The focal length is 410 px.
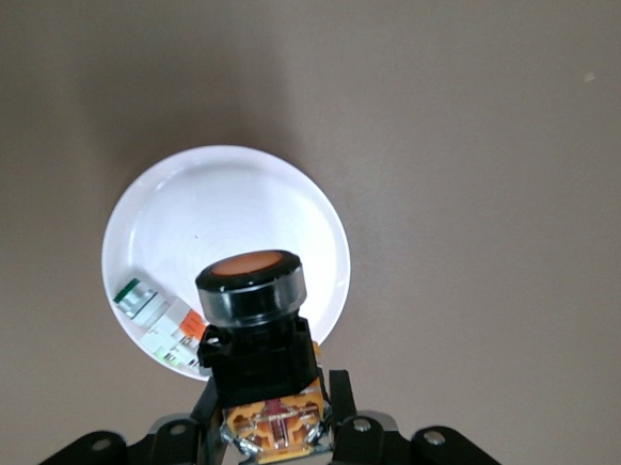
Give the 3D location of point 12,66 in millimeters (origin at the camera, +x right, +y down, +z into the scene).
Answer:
(-210, -117, 289)

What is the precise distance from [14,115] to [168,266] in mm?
153

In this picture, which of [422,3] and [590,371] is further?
[590,371]

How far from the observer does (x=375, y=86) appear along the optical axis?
30.6 cm

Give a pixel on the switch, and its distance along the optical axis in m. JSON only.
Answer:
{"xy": [254, 330], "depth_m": 0.128}

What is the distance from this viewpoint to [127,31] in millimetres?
289

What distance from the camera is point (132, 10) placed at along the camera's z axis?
0.941ft

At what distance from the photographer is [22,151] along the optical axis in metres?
0.30

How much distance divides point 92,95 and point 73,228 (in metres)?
0.10

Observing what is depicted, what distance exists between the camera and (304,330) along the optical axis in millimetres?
138

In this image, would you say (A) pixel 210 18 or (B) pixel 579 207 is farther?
(B) pixel 579 207

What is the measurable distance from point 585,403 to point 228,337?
38.0cm

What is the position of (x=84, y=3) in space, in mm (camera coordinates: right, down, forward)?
(-156, -158, 284)

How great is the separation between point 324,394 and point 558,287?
0.29 metres

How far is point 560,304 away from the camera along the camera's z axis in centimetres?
34.7

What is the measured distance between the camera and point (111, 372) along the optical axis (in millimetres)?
336

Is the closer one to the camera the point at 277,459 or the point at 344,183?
the point at 277,459

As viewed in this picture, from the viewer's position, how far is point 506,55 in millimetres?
307
